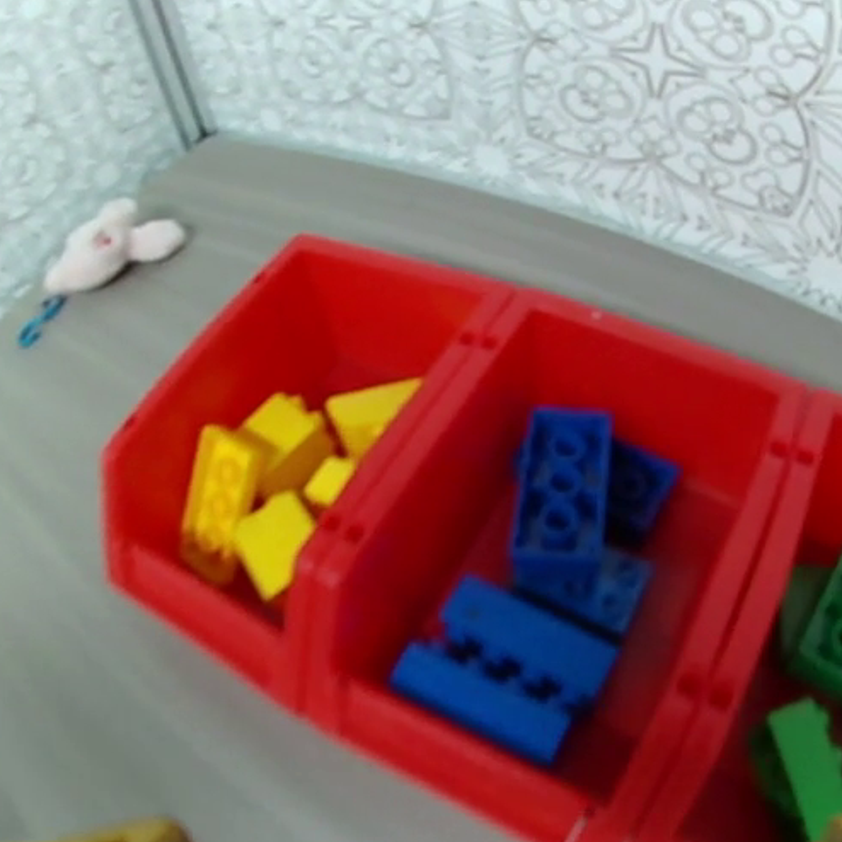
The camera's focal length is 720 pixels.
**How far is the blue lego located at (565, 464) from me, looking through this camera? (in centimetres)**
Close to 26.8 cm.

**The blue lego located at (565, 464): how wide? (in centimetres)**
3.3 cm wide.

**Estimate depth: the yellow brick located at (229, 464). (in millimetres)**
The camera is 287 mm from the yellow brick located at (229, 464).

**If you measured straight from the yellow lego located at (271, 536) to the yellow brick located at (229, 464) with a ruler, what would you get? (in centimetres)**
Around 3.9 cm.

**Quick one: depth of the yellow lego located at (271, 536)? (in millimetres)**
Looks like 279 mm.

